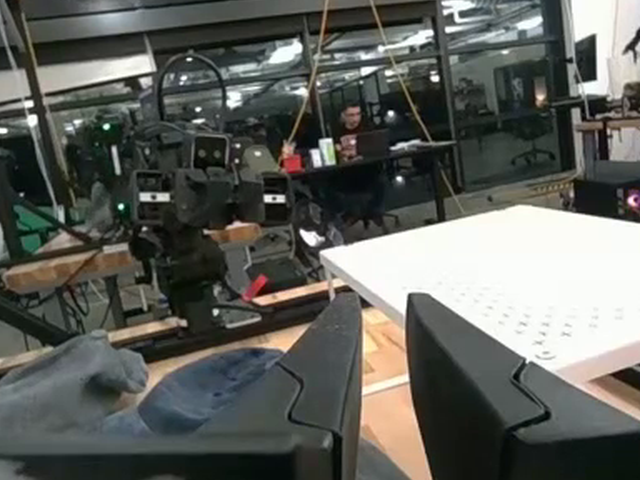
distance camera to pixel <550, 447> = 0.2 ft.
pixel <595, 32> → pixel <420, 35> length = 4.8 ft.
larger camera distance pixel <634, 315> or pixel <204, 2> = Pixel <204, 2>.
